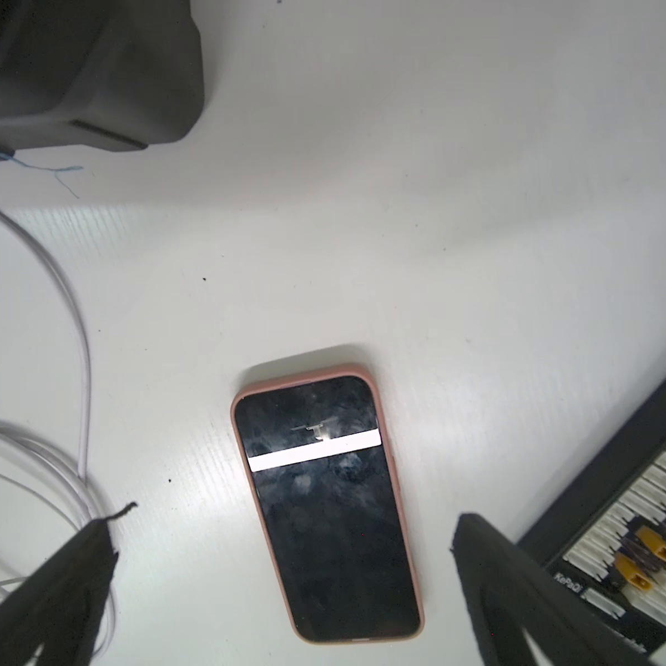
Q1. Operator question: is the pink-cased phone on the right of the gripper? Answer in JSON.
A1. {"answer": true}

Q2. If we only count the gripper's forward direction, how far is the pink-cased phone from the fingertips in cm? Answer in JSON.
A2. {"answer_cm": 7.1}

